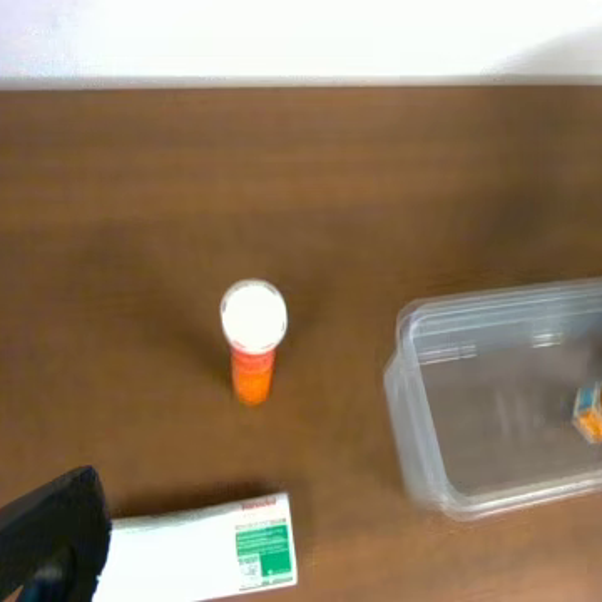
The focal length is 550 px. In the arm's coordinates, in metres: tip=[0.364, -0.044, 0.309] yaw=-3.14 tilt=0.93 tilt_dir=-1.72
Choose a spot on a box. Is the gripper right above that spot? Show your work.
Box: pixel (199, 544)
Going straight down, the gripper lands at: (282, 545)
Gap right in the image ≈ -0.051 m
Gap up in the image ≈ -0.001 m
Image right, in the arm's axes = (cos(yaw), sin(yaw)) = (cos(-3.14), sin(-3.14)) = (-1.000, -0.002)
Image up, in the arm's axes = (-sin(yaw), cos(yaw)) = (0.002, -1.000)
Move = gap right · image right + gap up · image up = -0.051 · (-1.000, -0.002) + (-0.001) · (0.002, -1.000) = (0.051, 0.001) m
New position = tip + move = (0.364, -0.044) + (0.051, 0.001) = (0.415, -0.043) m
Length of the move = √(0.051² + 0.001²) = 0.051 m
Lined up (within 0.02 m)? 0.051 ≥ 0.02, so no
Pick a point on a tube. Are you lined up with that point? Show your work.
Tube: pixel (253, 335)
Going straight down, the gripper lands at: (282, 545)
Gap right in the image ≈ -0.029 m
Gap up in the image ≈ 0.098 m
Image right, in the arm's axes = (cos(yaw), sin(yaw)) = (cos(-3.14), sin(-3.14)) = (-1.000, -0.002)
Image up, in the arm's axes = (-sin(yaw), cos(yaw)) = (0.002, -1.000)
Move = gap right · image right + gap up · image up = -0.029 · (-1.000, -0.002) + 0.098 · (0.002, -1.000) = (0.029, -0.098) m
New position = tip + move = (0.364, -0.044) + (0.029, -0.098) = (0.393, -0.142) m
Length of the move = √(0.029² + (-0.098)²) = 0.102 m
Lined up (within 0.02 m)? 0.102 ≥ 0.02, so no
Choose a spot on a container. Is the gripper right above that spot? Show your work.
Container: pixel (507, 452)
Going straight down, the gripper lands at: (282, 545)
Gap right in the image ≈ 0.173 m
Gap up in the image ≈ 0.071 m
Image right, in the arm's axes = (cos(yaw), sin(yaw)) = (cos(-3.14), sin(-3.14)) = (-1.000, -0.002)
Image up, in the arm's axes = (-sin(yaw), cos(yaw)) = (0.002, -1.000)
Move = gap right · image right + gap up · image up = 0.173 · (-1.000, -0.002) + 0.071 · (0.002, -1.000) = (-0.173, -0.071) m
New position = tip + move = (0.364, -0.044) + (-0.173, -0.071) = (0.191, -0.115) m
Length of the move = √((-0.173)² + (-0.071)²) = 0.187 m
Lined up (within 0.02 m)? 0.187 ≥ 0.02, so no
